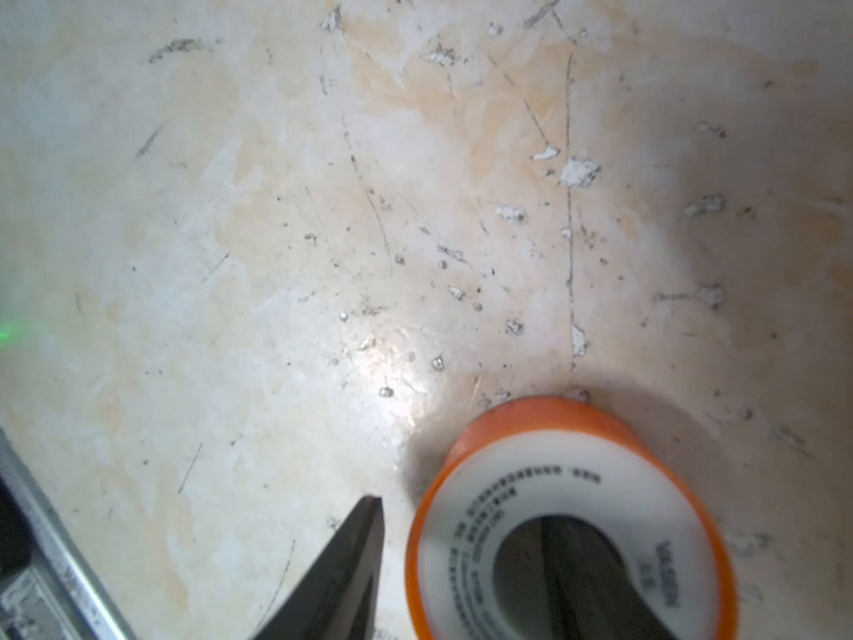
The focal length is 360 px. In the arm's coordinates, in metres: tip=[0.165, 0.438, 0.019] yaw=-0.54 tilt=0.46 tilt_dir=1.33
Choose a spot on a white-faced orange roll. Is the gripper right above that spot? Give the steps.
White-faced orange roll: pixel (544, 456)
Spot straight below the gripper: (450, 517)
Gap right in the image ≈ 0.022 m
Gap up in the image ≈ 0.023 m
Image right, in the arm's axes = (cos(yaw), sin(yaw)) = (cos(-0.54), sin(-0.54)) = (0.858, -0.514)
Image up, in the arm's axes = (-sin(yaw), cos(yaw)) = (0.514, 0.858)
Move = gap right · image right + gap up · image up = 0.022 · (0.858, -0.514) + 0.023 · (0.514, 0.858) = (0.031, 0.008) m
Target = tip + move = (0.165, 0.438) + (0.031, 0.008) = (0.196, 0.446) m
Distance to move = √(0.031² + 0.008²) = 0.032 m
Lined up (within 0.02 m)? 0.032 ≥ 0.02, so no
